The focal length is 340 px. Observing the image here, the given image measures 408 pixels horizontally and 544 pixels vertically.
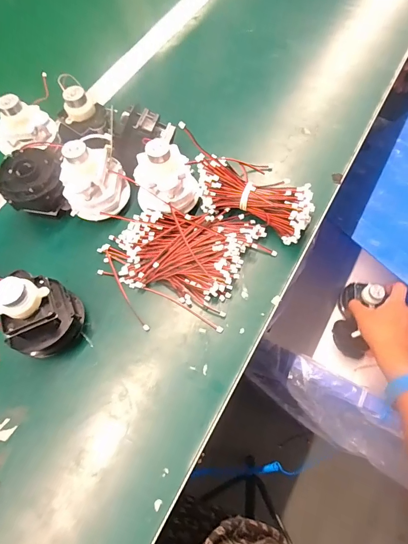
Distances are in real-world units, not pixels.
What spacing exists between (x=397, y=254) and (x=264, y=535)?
445mm

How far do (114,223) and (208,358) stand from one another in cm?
18.9

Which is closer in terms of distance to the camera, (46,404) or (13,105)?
(46,404)

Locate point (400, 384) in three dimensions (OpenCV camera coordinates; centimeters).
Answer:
(24.2, 13.8, 41.5)

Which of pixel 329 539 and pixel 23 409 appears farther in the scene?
pixel 329 539

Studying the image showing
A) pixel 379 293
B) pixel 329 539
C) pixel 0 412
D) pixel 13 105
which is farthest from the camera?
pixel 329 539

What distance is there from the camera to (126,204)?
398 millimetres

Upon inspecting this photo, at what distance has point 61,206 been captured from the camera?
39.6cm

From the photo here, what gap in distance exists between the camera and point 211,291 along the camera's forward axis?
34.0cm

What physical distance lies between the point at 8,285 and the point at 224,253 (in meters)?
0.194

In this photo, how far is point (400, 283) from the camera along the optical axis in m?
0.525

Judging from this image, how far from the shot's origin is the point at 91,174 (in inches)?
13.44

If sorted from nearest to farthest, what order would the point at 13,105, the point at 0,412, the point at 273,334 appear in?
1. the point at 0,412
2. the point at 13,105
3. the point at 273,334

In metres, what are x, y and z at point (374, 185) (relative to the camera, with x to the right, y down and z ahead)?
(0.304, -0.153, 0.601)

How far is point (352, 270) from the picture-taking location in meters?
0.658

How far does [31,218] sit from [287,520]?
0.925 meters

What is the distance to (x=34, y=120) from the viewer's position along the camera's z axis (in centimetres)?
38.4

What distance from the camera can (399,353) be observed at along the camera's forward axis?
449mm

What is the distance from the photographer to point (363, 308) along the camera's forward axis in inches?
20.24

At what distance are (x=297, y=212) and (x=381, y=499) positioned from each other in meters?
0.858

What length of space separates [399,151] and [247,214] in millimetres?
425

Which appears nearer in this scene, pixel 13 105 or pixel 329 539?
pixel 13 105

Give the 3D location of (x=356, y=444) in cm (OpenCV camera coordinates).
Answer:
(21.5, 24.4, 47.7)
